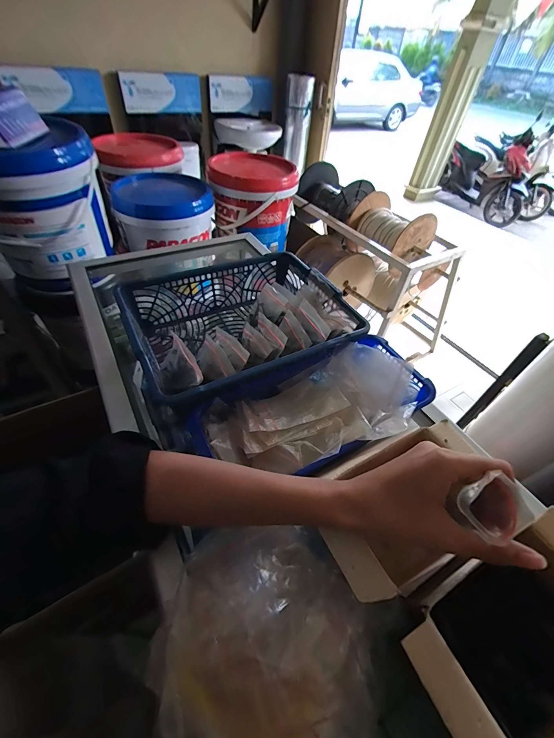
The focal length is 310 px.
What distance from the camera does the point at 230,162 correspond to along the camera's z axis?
1.183 m

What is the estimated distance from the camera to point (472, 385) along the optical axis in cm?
219.1

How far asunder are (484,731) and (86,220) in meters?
1.008

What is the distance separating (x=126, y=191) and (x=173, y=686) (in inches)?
47.70

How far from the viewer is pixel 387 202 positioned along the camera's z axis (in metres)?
1.461

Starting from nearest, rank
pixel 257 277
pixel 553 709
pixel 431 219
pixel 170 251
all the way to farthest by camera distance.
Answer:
pixel 553 709 → pixel 257 277 → pixel 170 251 → pixel 431 219

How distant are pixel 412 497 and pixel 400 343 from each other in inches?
84.05

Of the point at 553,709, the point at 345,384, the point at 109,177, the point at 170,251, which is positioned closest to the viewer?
the point at 553,709

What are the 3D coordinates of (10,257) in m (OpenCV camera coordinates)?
(-0.680, -0.284, 0.789)

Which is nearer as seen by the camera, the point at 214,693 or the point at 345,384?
the point at 214,693

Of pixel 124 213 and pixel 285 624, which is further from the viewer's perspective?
pixel 124 213

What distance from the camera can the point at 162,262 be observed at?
67.4cm

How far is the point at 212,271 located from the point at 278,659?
1.516ft

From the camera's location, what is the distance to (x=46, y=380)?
127.1 centimetres

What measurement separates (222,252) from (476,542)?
0.716 metres

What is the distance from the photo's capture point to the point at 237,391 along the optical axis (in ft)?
1.176

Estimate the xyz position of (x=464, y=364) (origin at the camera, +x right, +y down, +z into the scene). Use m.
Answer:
(1.388, -0.031, 2.298)

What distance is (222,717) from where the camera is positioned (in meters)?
0.198

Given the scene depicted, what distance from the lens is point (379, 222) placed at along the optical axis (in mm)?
1403

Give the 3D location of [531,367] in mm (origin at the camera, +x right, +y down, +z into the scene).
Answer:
(675, -4, 824)

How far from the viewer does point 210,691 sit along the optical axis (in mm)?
206

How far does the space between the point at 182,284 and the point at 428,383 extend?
374 millimetres

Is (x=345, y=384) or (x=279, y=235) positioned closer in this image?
(x=345, y=384)
